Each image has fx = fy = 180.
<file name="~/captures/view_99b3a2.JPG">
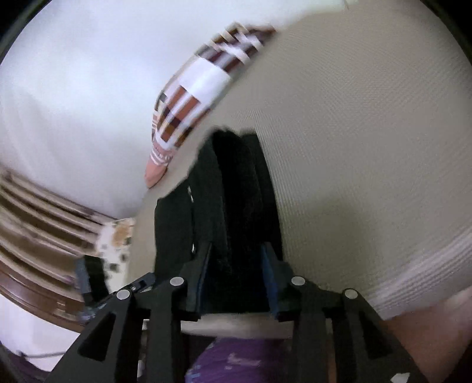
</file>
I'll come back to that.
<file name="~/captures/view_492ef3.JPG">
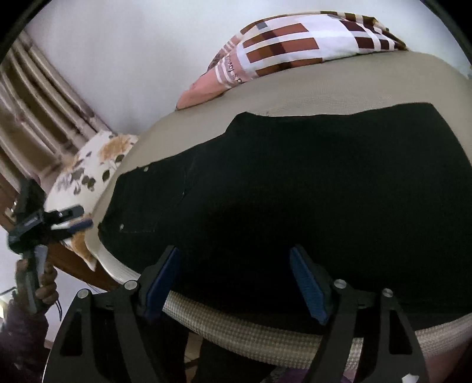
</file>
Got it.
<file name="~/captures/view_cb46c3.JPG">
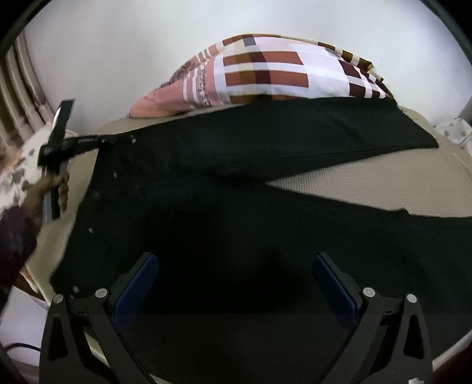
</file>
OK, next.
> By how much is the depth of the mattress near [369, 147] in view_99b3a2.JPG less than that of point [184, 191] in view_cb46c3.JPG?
11.2cm.
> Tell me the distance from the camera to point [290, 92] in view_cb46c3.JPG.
31.8cm.
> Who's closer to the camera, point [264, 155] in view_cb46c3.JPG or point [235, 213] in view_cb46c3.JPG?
Point [235, 213] in view_cb46c3.JPG.
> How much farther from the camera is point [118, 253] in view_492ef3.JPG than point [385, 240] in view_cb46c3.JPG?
8.0cm.
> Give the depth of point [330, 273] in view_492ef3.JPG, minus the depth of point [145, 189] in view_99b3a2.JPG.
-90.9cm.
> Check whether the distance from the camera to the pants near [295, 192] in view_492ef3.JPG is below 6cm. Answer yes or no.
No.
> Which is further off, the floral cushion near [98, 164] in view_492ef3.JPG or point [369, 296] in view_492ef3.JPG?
The floral cushion near [98, 164] in view_492ef3.JPG.
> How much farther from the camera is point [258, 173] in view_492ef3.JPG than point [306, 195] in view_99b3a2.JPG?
3.3cm.
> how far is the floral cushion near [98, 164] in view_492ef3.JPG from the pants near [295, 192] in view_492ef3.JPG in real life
80.8cm.
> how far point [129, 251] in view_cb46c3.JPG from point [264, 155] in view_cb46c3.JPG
20.6cm.
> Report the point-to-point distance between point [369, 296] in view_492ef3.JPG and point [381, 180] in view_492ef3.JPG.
8.6cm.
